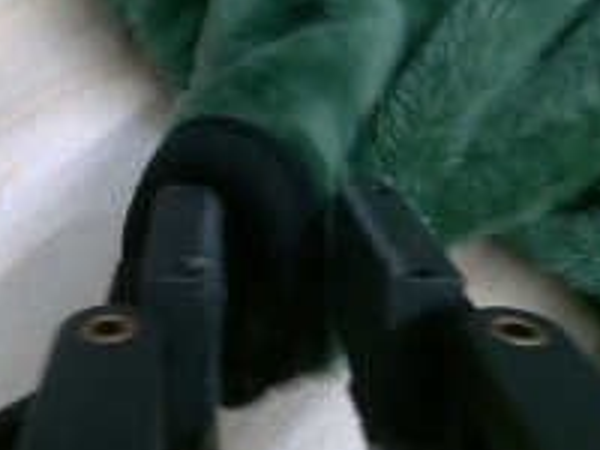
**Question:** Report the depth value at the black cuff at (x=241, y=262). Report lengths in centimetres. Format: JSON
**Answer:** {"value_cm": 9.5}

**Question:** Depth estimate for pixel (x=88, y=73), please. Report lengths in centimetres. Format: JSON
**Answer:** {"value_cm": 13.1}

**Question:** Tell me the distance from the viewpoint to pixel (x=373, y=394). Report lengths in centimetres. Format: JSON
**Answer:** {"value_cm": 8.0}

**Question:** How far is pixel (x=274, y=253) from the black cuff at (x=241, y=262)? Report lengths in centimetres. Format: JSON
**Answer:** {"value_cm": 0.5}

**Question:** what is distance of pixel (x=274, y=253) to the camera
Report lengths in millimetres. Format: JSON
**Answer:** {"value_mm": 93}

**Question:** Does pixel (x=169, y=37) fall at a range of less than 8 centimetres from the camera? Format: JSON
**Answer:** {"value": false}

